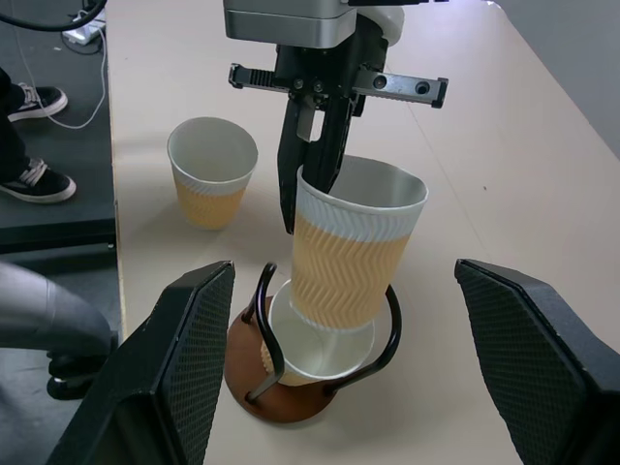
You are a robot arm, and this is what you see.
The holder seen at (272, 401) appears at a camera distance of 30 cm.
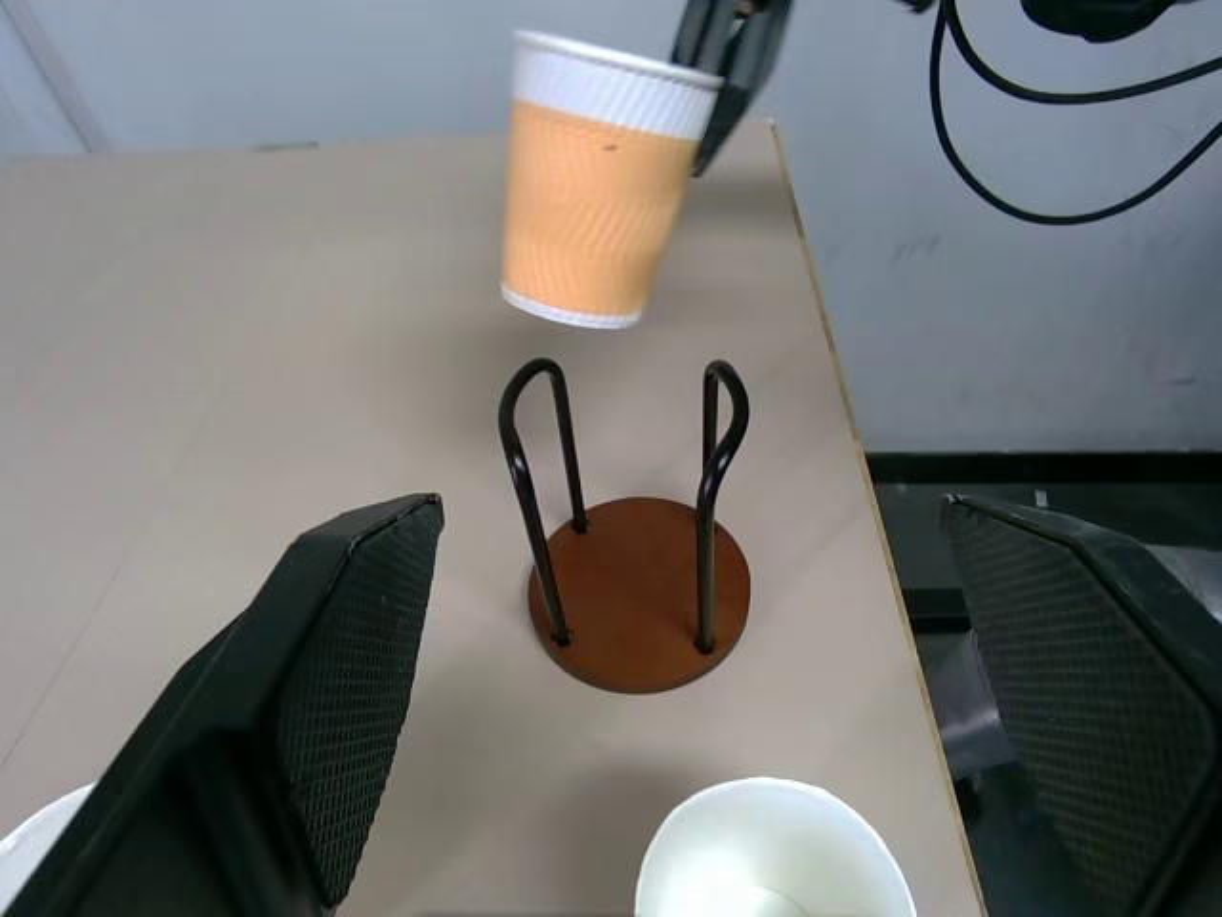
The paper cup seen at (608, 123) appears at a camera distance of 25 cm.
